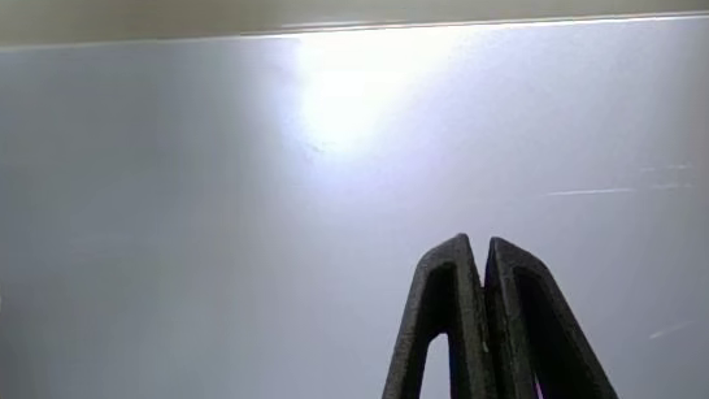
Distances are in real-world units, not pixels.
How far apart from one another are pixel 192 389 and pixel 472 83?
1.006 ft

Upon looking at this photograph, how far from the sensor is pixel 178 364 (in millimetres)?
592

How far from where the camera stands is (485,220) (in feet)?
1.767

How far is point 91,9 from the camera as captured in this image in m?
0.471

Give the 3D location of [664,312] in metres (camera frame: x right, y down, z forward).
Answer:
(0.234, 0.085, 0.616)

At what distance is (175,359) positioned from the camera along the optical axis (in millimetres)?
590

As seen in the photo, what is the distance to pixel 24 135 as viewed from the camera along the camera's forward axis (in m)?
0.468

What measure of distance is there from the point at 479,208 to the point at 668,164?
4.86 inches

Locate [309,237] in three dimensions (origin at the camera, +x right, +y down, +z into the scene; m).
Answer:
(-0.029, 0.024, 0.532)

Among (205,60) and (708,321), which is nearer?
(205,60)

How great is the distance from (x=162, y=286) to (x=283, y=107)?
154mm

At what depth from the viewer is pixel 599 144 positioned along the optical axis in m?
0.510

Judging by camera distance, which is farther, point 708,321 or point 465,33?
point 708,321

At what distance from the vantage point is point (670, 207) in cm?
54.9

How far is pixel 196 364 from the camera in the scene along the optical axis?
594mm

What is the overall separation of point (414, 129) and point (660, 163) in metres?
0.163

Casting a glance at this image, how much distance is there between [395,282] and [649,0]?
0.235 m

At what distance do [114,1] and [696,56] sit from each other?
1.073ft

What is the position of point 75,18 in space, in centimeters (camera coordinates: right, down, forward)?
(-14.7, -9.4, 46.4)

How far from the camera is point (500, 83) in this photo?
0.476 metres
